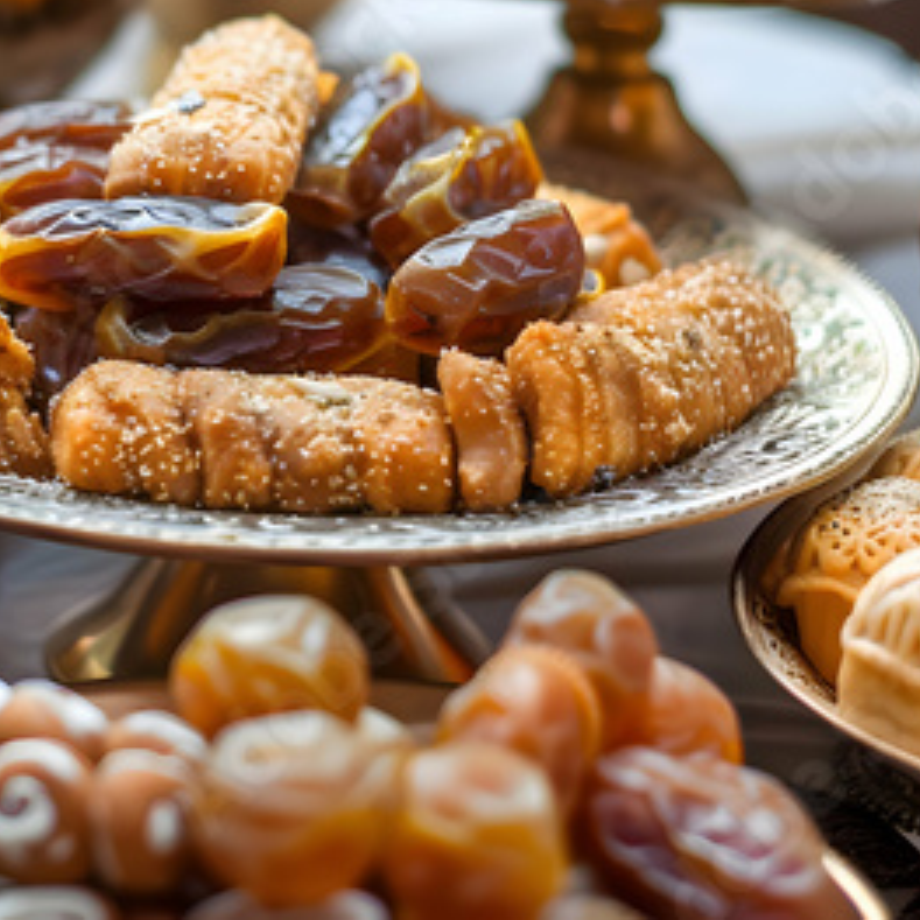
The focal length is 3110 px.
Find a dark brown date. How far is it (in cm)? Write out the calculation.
Location: (257, 327)
Edges: (96, 341), (383, 316)
Span in the image = √((383 − 96)² + (341 − 316)²) = 288 px
Actual span ≈ 5.5 cm
Depth = focal length × actual span / span in the image = 3110 × 5.5 / 288 = 59.4 cm
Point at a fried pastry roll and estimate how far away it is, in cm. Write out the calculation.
Location: (253, 439)
Edges: (54, 425), (453, 453)
Span in the image = √((453 − 54)² + (453 − 425)²) = 400 px
Actual span ≈ 7.2 cm
Depth = focal length × actual span / span in the image = 3110 × 7.2 / 400 = 56.0 cm
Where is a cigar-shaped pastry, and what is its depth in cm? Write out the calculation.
Location: (648, 372)
Edges: (533, 428), (785, 309)
Span in the image = √((785 − 533)² + (428 − 309)²) = 279 px
Actual span ≈ 5.2 cm
Depth = focal length × actual span / span in the image = 3110 × 5.2 / 279 = 58.0 cm
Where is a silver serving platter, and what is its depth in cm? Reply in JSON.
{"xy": [662, 501], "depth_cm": 56.0}
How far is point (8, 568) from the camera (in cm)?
65.8
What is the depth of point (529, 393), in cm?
57.4
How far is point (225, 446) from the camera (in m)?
0.560
